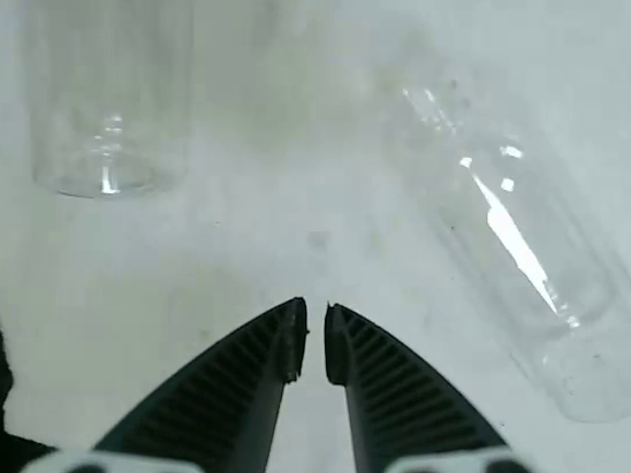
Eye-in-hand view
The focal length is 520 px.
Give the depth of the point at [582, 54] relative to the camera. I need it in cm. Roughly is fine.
In this image, the depth of the point at [582, 54] is roughly 14 centimetres.
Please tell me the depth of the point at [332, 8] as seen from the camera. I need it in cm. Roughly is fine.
The point at [332, 8] has a depth from the camera of 15 centimetres.
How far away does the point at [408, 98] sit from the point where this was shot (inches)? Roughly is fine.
The point at [408, 98] has a depth from the camera of 6 inches.
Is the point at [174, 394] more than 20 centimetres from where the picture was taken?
no
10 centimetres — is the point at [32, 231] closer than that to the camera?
no
